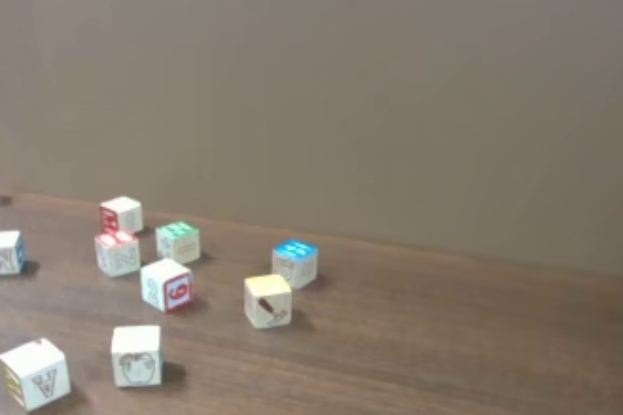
Q: How wide does the cream cube at [35, 360] measure? Tell me briefly.
A: Side to side, the width of the cream cube at [35, 360] is about 4.0 cm.
Q: Let me know the depth of the cream cube at [35, 360]. Tell me briefly.
A: In this image, the depth of the cream cube at [35, 360] is roughly 38.2 cm.
